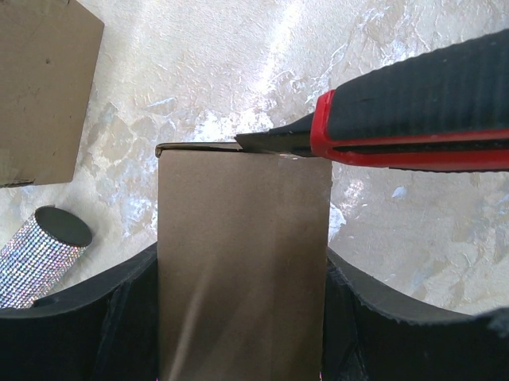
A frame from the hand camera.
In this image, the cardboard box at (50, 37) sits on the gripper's left.
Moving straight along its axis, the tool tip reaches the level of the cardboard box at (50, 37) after 9.2 centimetres.
